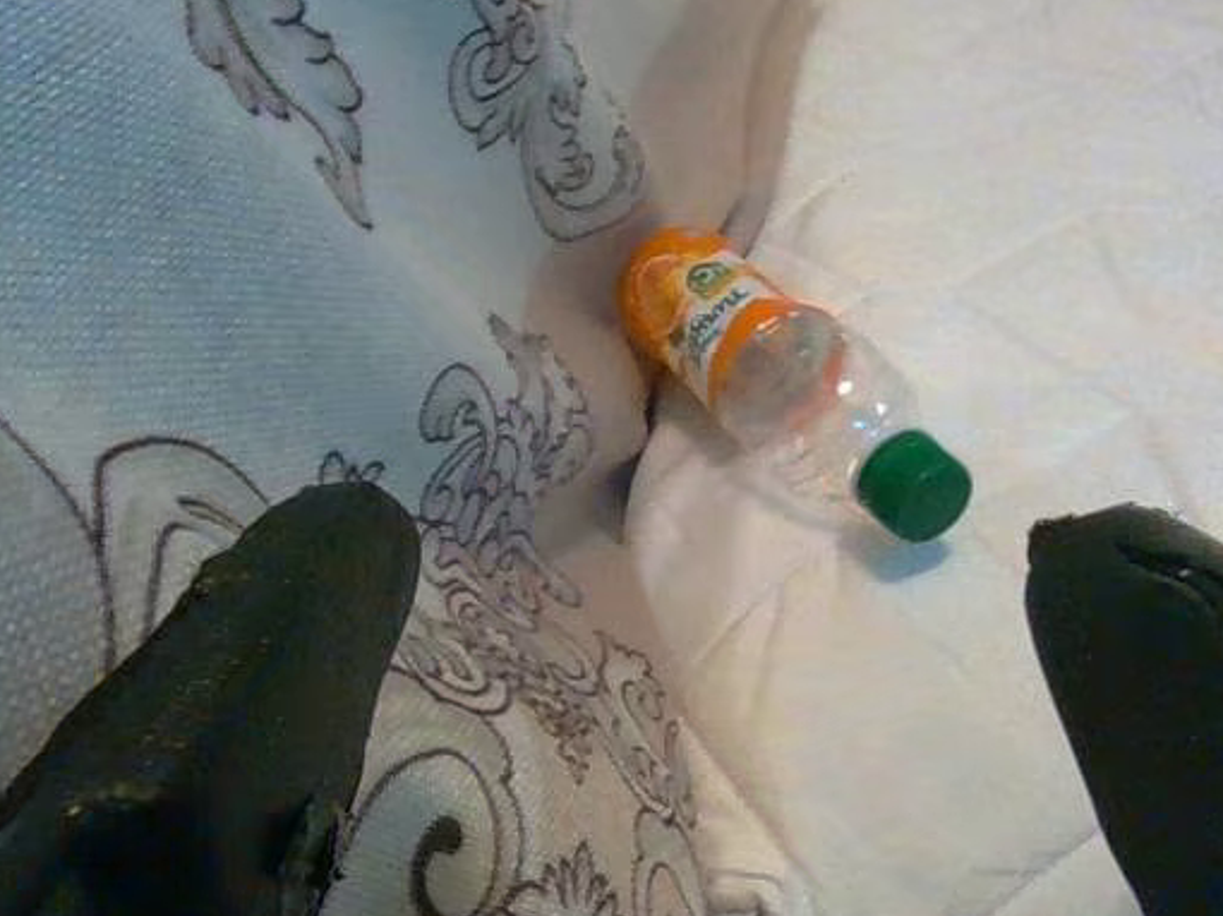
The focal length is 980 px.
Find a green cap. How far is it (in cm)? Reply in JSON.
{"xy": [912, 485], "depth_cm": 28.6}
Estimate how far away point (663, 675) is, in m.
0.297
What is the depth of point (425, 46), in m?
0.239
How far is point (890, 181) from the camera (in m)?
0.458
